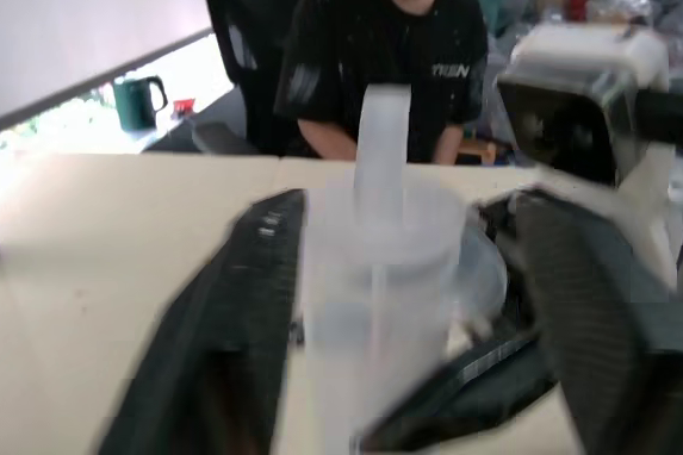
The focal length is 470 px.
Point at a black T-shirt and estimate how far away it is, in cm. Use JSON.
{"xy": [386, 50], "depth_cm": 88.9}
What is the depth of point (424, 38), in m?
0.91
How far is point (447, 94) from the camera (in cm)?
96.2
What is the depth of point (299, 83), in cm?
87.2
